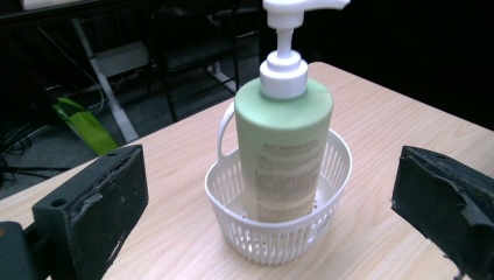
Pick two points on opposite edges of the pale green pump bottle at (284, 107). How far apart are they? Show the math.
True span ≈ 7.6 cm
Edges: (234, 101), (331, 114)
Span in the image = √((331 - 234)² + (114 - 101)²) = 98 px
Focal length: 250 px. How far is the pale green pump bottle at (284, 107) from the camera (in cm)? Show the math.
Depth = focal length · true span / span in the image = 250 · 7.6 / 98 = 19.4 cm
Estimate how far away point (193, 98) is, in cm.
169.0
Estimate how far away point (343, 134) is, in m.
0.444
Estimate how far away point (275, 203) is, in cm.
23.5
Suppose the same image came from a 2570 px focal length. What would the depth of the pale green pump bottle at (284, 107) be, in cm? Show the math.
Depth = focal length · true span / span in the image = 2570 · 7.6 / 98 = 199.3 cm
